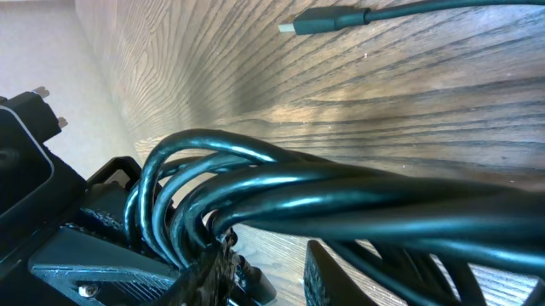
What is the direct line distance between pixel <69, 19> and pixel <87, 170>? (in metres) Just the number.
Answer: 0.389
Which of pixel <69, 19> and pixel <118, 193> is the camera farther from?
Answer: pixel <69, 19>
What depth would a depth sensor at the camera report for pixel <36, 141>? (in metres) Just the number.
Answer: 0.124
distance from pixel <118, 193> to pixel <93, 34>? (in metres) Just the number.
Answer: 0.662
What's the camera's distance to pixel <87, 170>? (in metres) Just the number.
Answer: 0.756
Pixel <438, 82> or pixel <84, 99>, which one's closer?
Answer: pixel <438, 82>
